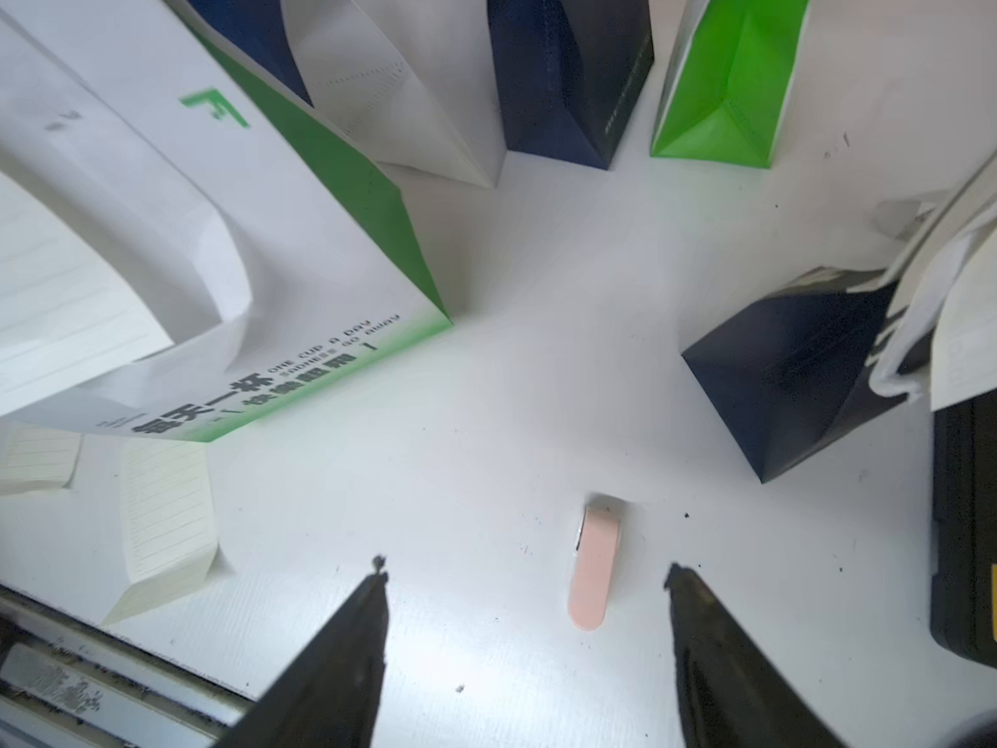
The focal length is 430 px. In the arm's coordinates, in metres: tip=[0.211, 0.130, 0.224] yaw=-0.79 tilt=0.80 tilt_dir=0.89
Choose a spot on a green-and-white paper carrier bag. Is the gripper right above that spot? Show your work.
Green-and-white paper carrier bag: pixel (231, 222)
Spot straight below the gripper: (558, 542)
Offset right in the image ≈ -0.115 m
Offset up in the image ≈ 0.113 m
Image right, in the arm's axes = (cos(yaw), sin(yaw)) = (cos(-0.79), sin(-0.79)) = (0.704, -0.710)
Image up, in the arm's axes = (-sin(yaw), cos(yaw)) = (0.710, 0.704)
Move = offset right * image right + offset up * image up = -0.115 * (0.704, -0.710) + 0.113 * (0.710, 0.704) = (-0.001, 0.161) m
Goal = tip + move = (0.211, 0.130) + (-0.001, 0.161) = (0.210, 0.291) m
Length of the move = sqrt((-0.001)^2 + 0.161^2) = 0.161 m
Lined up (within 0.02 m)? 0.161 >= 0.02, so no
